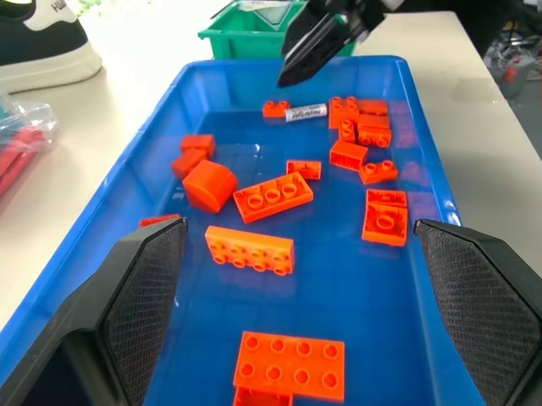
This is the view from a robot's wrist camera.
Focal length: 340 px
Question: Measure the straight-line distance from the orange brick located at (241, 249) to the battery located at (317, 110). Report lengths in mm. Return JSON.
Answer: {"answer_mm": 187}

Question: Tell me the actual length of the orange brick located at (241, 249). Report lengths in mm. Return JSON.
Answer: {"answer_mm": 59}

